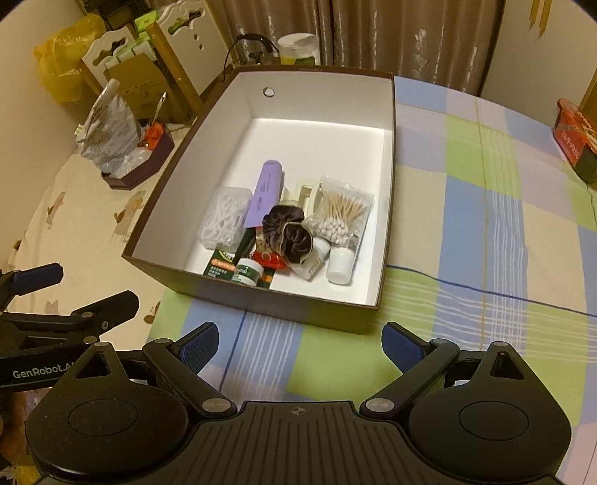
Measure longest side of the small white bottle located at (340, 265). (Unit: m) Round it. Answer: 0.04
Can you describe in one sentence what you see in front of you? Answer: An open box with a white interior holds an assortment of small toiletries and hair accessories on a table with a pastel checked covering, with black gripper parts in the foreground and chairs and curtains behind.
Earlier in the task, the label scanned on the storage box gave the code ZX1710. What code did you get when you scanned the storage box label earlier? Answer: The code from the storage box label was ZX1710.
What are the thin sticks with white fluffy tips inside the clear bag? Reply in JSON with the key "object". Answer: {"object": "cotton swabs"}
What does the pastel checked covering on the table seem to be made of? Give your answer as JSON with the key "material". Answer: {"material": "fabric"}
